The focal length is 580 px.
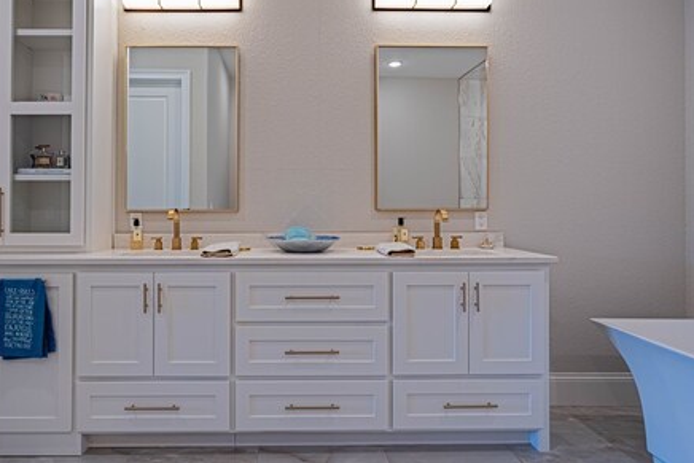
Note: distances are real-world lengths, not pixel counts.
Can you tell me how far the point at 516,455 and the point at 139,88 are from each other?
2.53 metres

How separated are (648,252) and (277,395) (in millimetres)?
2164

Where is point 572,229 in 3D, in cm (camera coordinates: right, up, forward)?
(120, 1, 328)

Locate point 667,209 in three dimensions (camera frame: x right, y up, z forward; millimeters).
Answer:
(1719, 126, 3337)

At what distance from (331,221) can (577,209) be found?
4.34 ft

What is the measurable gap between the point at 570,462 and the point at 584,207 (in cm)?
134

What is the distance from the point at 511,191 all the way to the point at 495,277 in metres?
0.78

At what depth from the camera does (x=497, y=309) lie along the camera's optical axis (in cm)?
264

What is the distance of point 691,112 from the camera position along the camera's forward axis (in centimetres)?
328

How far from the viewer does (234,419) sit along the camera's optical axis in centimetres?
252

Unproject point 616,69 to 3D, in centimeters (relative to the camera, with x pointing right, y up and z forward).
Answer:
(145, 88, 327)

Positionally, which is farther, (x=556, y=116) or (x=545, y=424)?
(x=556, y=116)

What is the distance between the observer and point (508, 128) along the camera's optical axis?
3223 millimetres

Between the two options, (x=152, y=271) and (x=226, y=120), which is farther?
(x=226, y=120)

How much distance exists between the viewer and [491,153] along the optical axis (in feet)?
10.5

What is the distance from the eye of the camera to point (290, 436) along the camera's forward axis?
8.59 ft

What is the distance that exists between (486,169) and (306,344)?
1.39 meters

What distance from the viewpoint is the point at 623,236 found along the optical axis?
3320 millimetres

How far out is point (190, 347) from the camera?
2487mm

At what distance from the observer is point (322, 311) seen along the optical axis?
2552 mm

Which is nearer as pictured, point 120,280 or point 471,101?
point 120,280
